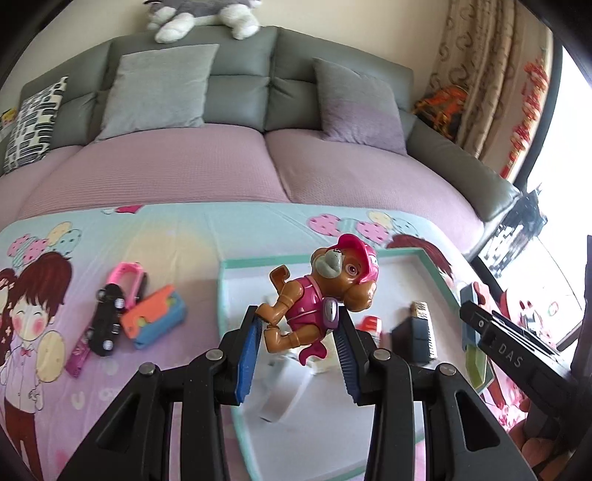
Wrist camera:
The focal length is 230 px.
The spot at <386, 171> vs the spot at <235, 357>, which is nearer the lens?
spot at <235, 357>
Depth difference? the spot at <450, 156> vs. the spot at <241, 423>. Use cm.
65.7
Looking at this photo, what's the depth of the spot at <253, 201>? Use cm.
40.6
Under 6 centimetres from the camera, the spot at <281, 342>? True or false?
False.
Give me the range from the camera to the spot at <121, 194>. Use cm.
33.1
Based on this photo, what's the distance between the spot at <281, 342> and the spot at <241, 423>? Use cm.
9.8
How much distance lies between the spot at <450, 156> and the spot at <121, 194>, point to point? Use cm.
119.3
